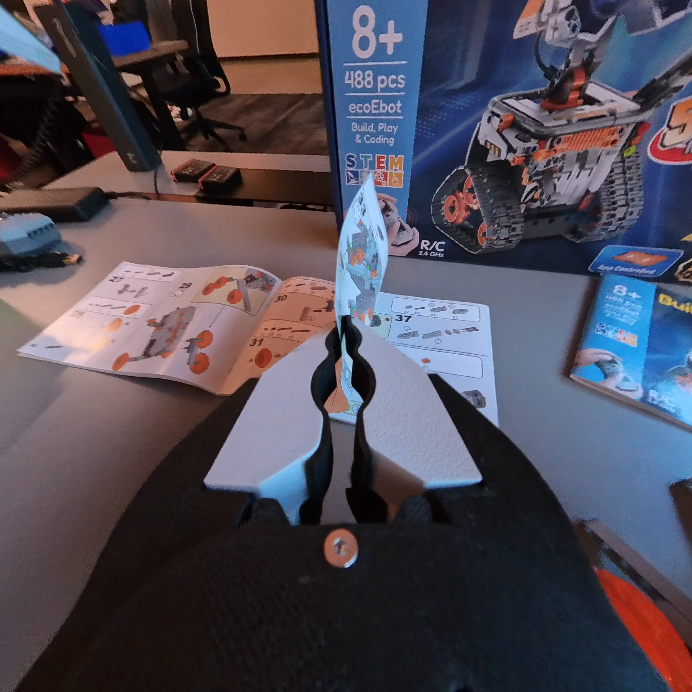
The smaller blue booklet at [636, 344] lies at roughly 20.2 centimetres from the camera.
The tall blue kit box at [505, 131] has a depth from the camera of 19.2 centimetres.
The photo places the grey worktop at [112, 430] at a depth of 19.0 centimetres.
